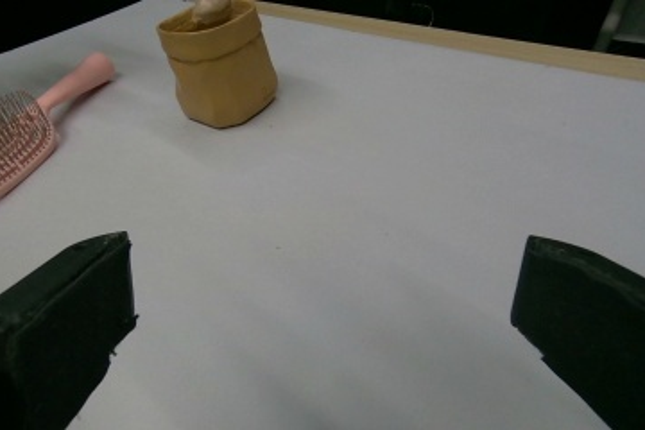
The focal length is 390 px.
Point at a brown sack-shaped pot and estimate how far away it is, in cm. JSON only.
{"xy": [226, 79], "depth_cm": 29.0}
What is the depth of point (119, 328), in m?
0.080
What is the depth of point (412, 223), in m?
0.218
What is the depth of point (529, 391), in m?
0.149
